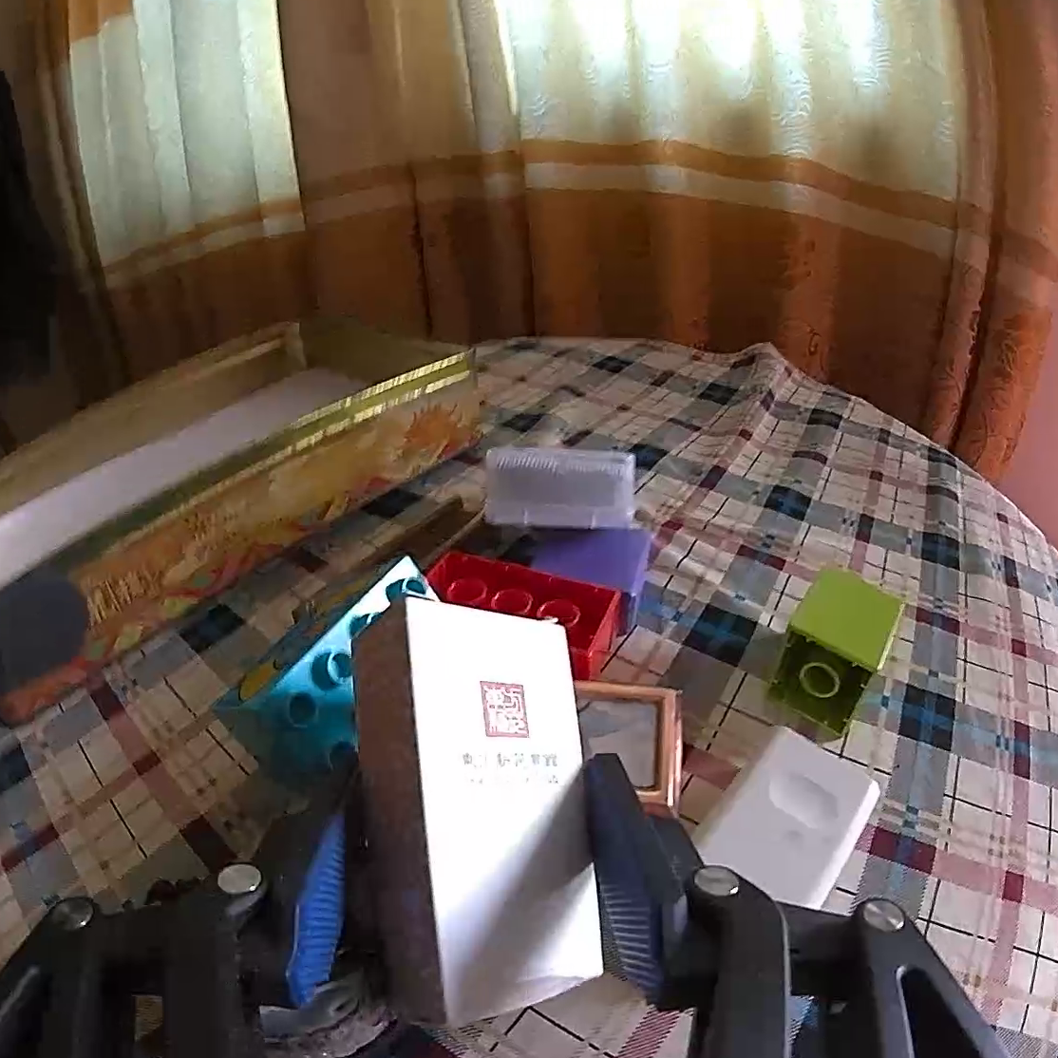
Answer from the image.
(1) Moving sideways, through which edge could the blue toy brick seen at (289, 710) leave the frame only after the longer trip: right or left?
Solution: Right
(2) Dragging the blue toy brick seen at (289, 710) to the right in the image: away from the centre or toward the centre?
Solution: Toward the centre
